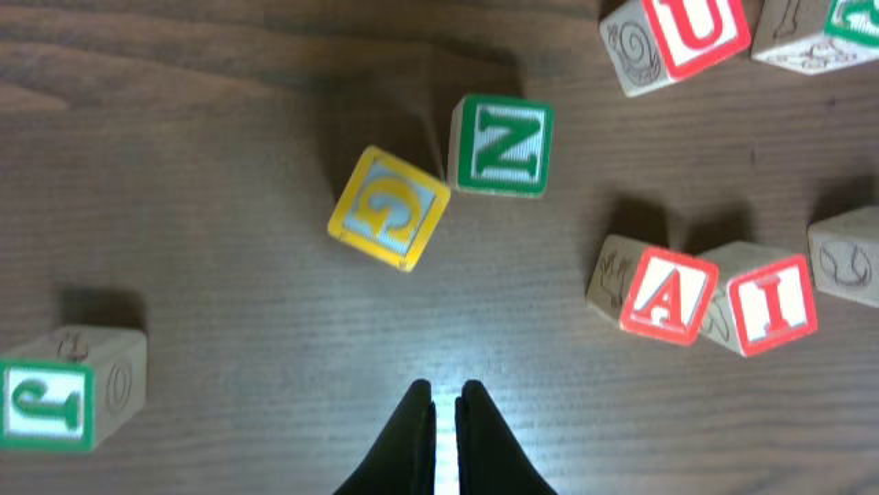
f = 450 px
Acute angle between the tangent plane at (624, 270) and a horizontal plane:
89°
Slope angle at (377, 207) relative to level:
1°
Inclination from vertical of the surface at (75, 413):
90°
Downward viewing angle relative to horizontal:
80°
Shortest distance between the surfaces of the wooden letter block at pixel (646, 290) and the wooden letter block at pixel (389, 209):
6.7 cm
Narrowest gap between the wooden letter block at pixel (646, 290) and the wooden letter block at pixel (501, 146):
3.9 cm
